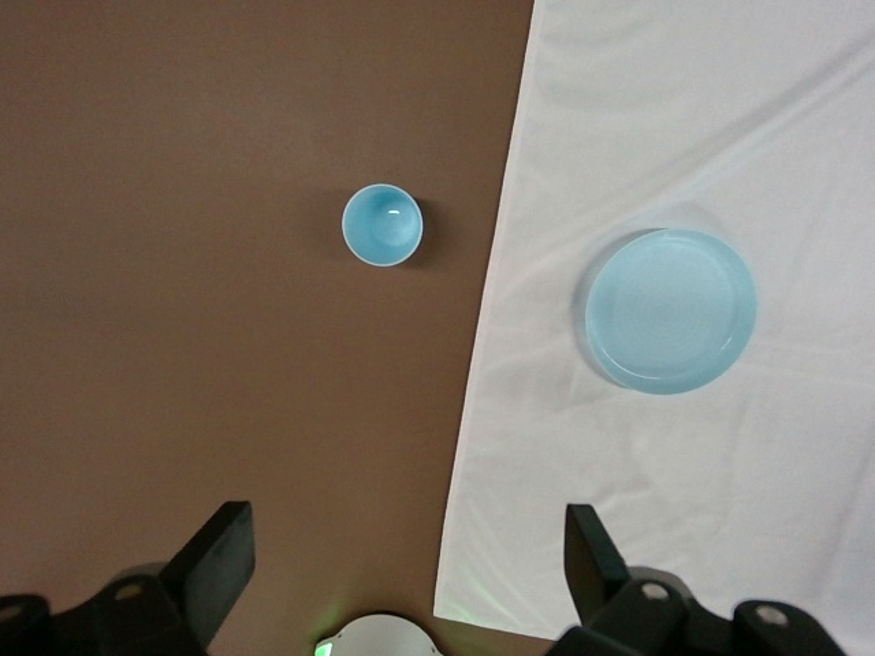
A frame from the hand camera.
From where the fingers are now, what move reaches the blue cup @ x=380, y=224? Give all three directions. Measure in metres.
left by 0.056; up by 0.143; forward by 0.420
